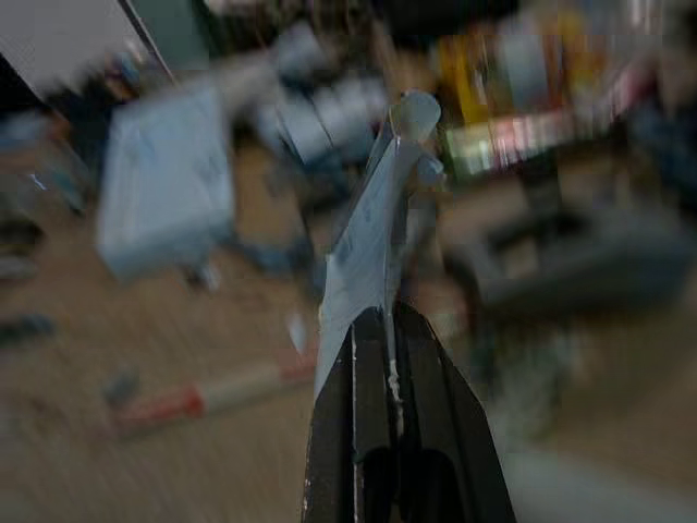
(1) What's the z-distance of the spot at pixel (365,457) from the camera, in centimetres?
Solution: 6.4 cm
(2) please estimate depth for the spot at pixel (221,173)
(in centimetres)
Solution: 39.4 cm
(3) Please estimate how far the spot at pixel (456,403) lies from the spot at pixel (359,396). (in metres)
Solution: 0.016 m
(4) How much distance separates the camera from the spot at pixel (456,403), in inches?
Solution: 2.9 in
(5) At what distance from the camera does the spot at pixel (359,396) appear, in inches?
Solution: 2.9 in
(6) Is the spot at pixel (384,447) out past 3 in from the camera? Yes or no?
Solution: no
